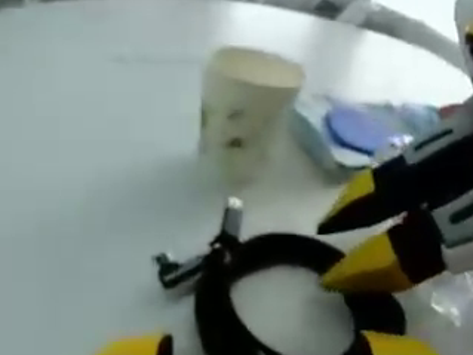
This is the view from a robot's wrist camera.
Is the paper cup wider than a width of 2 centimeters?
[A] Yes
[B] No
[A]
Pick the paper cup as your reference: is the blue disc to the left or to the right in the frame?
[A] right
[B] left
[A]
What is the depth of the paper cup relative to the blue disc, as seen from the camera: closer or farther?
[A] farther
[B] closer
[B]
